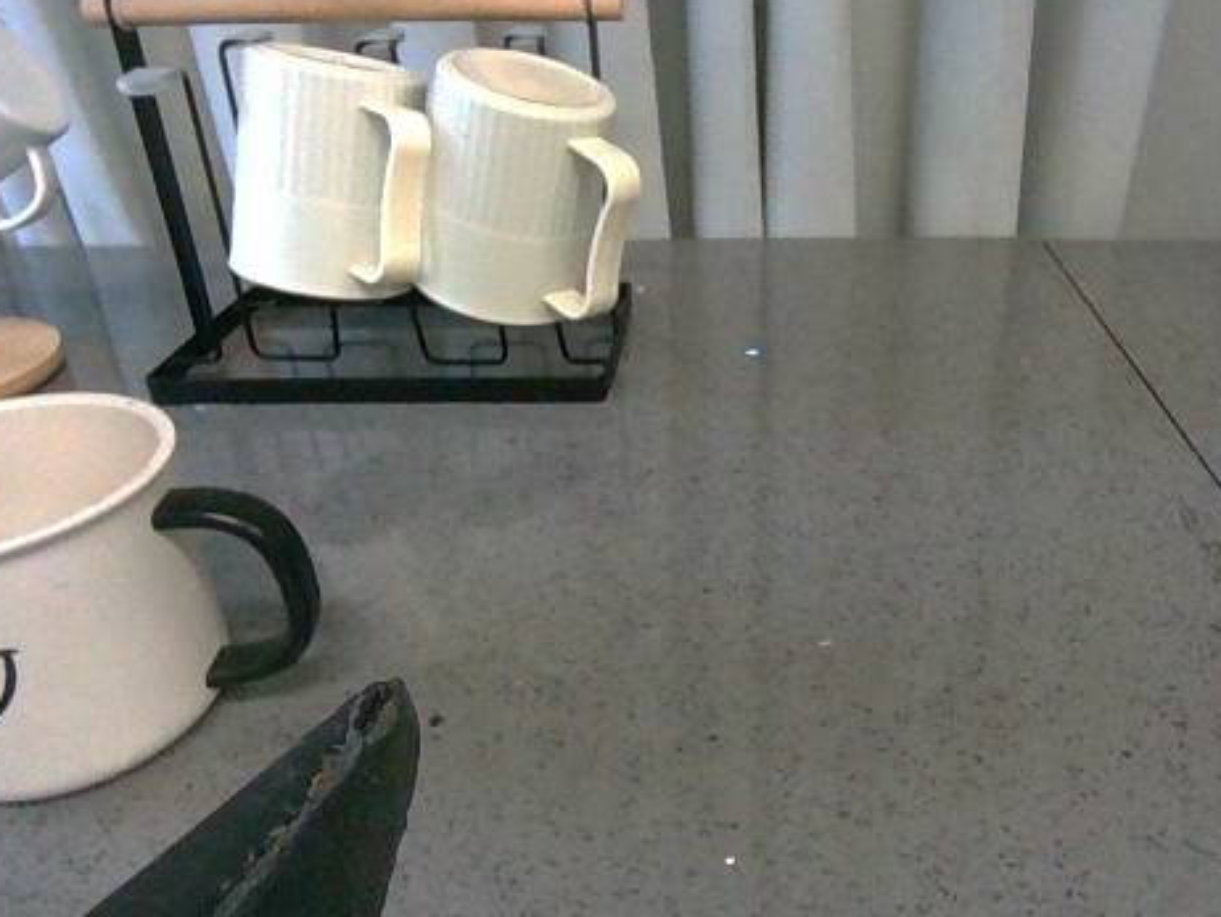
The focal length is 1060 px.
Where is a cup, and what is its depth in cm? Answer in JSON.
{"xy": [56, 643], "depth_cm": 26.9}
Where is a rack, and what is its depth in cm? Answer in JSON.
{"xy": [276, 347], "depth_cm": 56.2}
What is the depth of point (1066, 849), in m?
0.279
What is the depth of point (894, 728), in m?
0.318
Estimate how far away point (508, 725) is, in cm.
32.0
